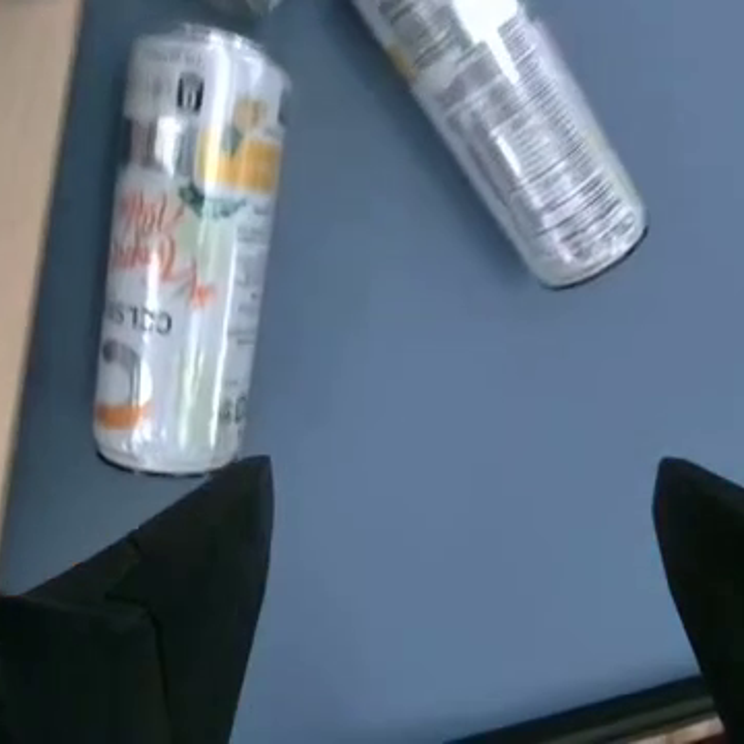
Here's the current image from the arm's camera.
To line the gripper up with the silver-and-orange can, it should move 3.6 inches left and 0.6 inches up.
Along where the gripper points, the separation between its tips and the silver-and-orange can is 5.4 inches.
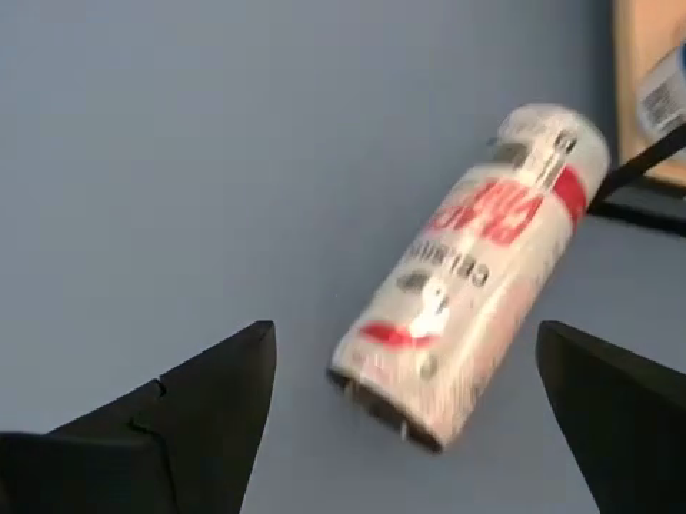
Along where the gripper points, the separation between its tips and the can located at (402, 414) is 1.6 inches.
